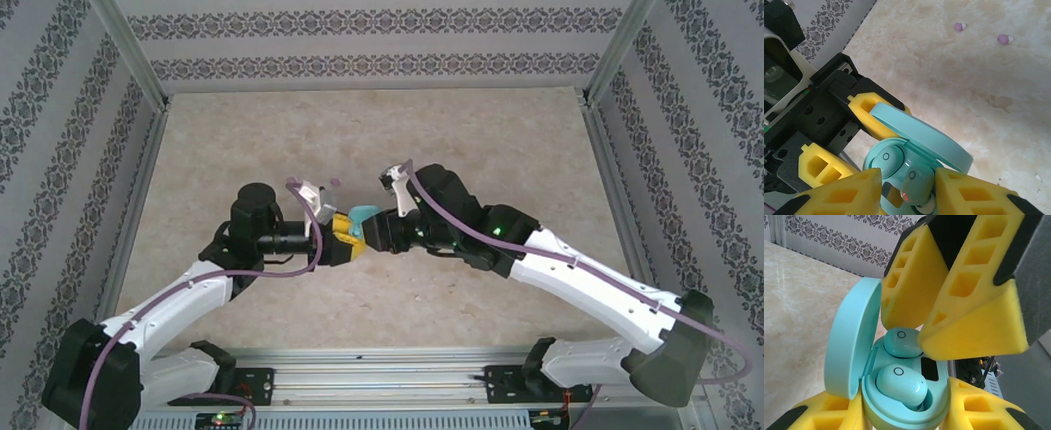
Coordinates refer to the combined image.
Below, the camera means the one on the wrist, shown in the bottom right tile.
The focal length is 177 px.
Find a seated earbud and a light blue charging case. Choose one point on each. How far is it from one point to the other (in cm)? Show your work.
Seated earbud: pixel (901, 386), depth ≈ 6.7 cm
Light blue charging case: pixel (849, 349), depth ≈ 5.5 cm
Offset across the image ≈ 2.2 cm
Depth offset = 6.7 − 5.5 = 1.2 cm
Total distance = √(offset across the image² + depth offset²) = √(2.2² + 1.2²) = 2.5 cm
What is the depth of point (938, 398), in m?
0.071
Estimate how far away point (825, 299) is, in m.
0.493
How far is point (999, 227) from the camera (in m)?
0.065
